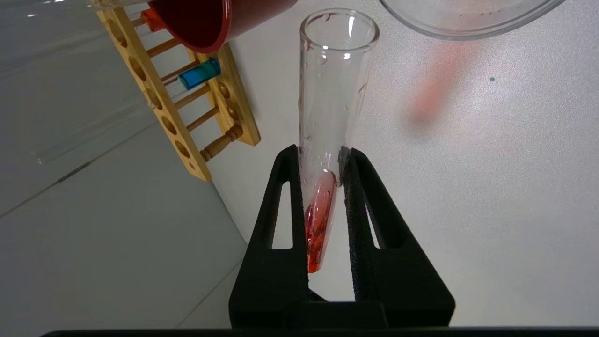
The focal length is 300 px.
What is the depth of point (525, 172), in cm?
18.4
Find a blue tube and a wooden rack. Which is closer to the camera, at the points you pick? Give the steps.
Blue tube: at (194, 76), depth ≈ 29.7 cm
Wooden rack: at (223, 88), depth ≈ 34.1 cm
Depths: 29.7 < 34.1
Answer: blue tube
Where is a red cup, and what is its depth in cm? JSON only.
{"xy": [204, 22], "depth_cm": 17.8}
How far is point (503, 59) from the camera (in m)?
0.156
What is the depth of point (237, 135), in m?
0.363
